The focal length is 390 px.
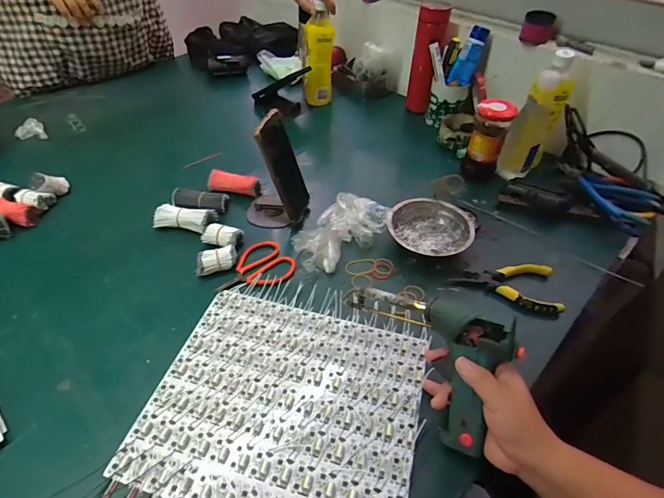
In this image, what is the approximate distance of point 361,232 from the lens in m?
0.583

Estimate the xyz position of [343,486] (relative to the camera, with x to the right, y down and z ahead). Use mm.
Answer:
(11, 228, 372)

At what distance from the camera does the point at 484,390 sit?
35.6 cm

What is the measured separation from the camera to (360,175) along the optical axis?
38.82 inches

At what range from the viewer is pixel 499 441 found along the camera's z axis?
34.8cm

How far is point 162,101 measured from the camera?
0.918 m

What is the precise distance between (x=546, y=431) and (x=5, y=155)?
972 millimetres

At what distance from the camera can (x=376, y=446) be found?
39.6 cm

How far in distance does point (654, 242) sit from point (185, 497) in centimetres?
70.7

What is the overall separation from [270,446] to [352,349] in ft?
0.463

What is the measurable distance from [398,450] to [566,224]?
42.6cm

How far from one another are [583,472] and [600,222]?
379mm

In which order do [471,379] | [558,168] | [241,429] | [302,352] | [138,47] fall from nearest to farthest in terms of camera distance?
[471,379] < [241,429] < [302,352] < [558,168] < [138,47]

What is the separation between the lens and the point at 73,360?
0.455 metres

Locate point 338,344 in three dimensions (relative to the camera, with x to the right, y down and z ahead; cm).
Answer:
(0.8, 11.8, 47.7)

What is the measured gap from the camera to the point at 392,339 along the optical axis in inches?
18.94

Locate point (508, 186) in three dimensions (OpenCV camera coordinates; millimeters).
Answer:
(294, -104, 642)

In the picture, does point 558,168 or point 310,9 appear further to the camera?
point 310,9

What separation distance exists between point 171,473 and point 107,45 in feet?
3.075

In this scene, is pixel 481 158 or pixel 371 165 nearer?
pixel 481 158

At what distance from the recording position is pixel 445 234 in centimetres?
59.4

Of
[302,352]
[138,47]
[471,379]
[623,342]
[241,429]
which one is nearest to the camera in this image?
[471,379]

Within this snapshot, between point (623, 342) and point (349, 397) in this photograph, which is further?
point (623, 342)
